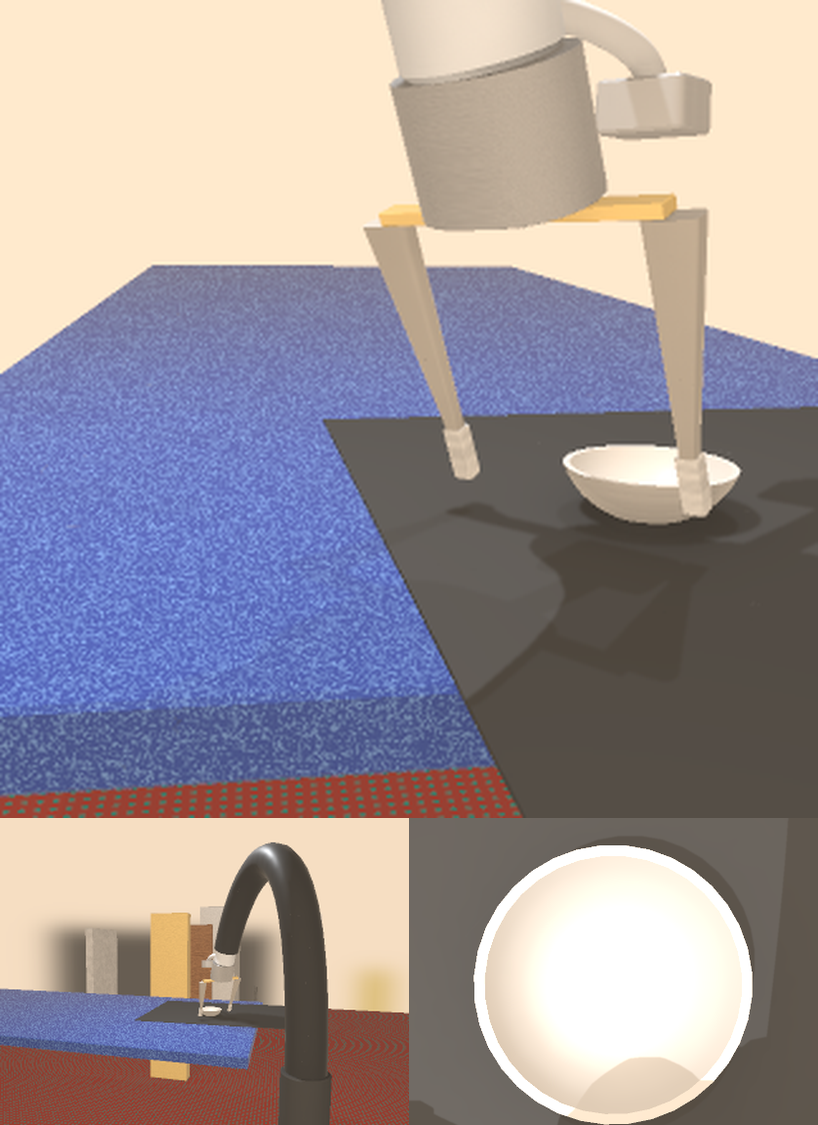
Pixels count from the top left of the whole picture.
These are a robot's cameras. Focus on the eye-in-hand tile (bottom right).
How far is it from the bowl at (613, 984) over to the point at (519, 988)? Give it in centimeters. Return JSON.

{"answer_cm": 3.0}

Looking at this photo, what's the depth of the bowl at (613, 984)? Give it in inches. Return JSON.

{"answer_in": 6.4}

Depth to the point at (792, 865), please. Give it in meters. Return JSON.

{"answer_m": 0.172}

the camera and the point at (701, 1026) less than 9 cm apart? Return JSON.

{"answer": false}

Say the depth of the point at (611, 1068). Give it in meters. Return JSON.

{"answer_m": 0.160}

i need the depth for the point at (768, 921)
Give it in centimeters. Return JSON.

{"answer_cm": 17.1}

